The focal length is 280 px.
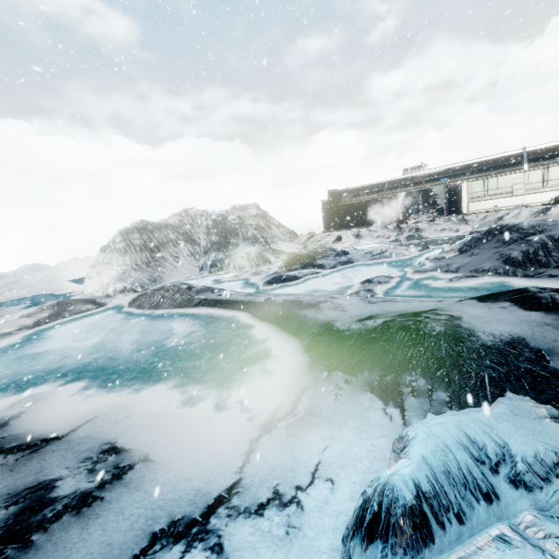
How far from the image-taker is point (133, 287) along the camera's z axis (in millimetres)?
18422

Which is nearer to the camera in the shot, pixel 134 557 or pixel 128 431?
pixel 134 557

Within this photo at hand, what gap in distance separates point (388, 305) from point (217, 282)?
40.6ft

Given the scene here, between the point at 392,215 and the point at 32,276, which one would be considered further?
the point at 32,276

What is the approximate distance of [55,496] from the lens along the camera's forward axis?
11.5 feet

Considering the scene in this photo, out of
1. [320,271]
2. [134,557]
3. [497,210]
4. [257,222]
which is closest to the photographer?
[134,557]

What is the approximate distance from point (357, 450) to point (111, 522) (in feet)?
9.77

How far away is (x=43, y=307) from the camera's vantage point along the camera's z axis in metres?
15.3

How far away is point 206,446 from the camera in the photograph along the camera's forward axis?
4.26 m

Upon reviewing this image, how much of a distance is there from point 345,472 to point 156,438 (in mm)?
3077

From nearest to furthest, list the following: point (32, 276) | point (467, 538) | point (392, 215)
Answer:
1. point (467, 538)
2. point (392, 215)
3. point (32, 276)

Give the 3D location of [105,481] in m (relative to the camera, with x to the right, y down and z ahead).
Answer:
(-2.31, 2.68, 3.71)

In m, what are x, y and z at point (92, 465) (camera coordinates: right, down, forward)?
(-2.70, 2.68, 4.04)

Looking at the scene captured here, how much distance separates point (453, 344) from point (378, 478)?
305 cm

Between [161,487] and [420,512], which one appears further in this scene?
[161,487]

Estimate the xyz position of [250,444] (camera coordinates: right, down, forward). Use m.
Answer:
(-0.43, 2.42, 4.11)

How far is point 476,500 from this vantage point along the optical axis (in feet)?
7.45

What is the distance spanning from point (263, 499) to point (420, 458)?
69.7 inches

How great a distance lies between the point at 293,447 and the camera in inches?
152

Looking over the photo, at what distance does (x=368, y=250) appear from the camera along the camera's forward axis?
20.3 m

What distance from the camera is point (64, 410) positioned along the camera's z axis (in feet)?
19.6

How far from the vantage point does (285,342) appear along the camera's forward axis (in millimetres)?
7379

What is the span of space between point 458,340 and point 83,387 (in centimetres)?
842
